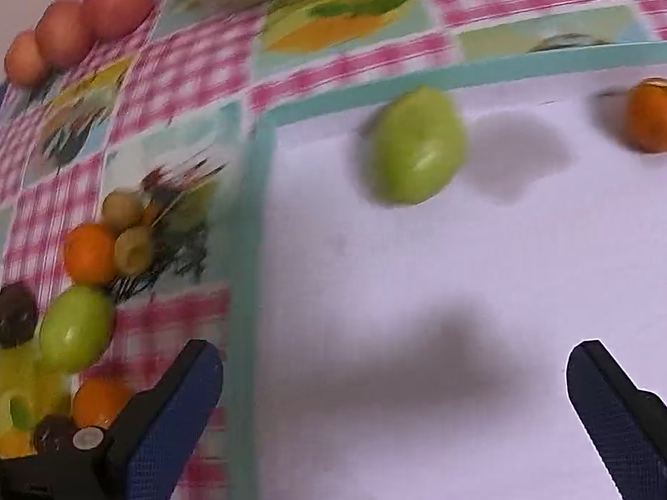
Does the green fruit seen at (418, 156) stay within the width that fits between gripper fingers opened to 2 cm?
no
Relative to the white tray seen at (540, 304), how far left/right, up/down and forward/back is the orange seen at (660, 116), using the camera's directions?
right by 5.8 cm, then up by 7.8 cm, then back by 0.2 cm
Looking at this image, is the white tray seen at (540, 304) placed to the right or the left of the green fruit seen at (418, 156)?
right
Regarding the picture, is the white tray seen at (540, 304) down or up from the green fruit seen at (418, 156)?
down
